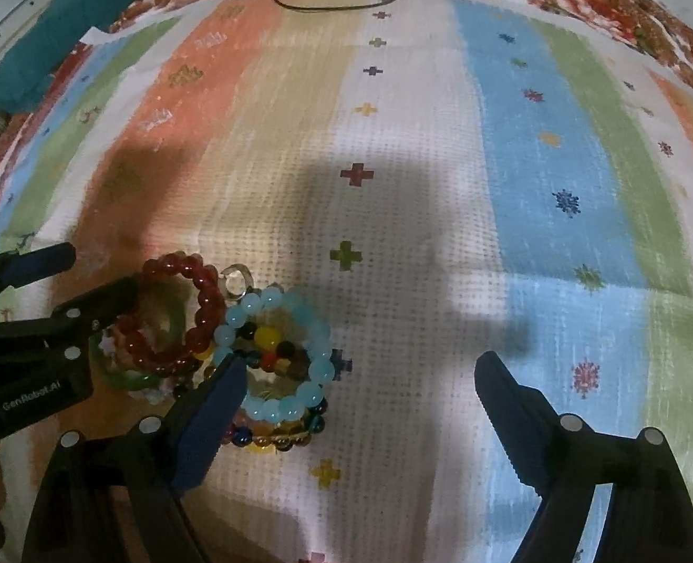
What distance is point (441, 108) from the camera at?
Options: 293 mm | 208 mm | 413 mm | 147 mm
208 mm
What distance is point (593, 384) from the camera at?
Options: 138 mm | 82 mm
138 mm
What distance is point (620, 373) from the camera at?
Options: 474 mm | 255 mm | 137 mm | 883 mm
137 mm
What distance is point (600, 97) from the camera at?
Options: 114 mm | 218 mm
218 mm
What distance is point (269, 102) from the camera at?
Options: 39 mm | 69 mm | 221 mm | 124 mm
221 mm
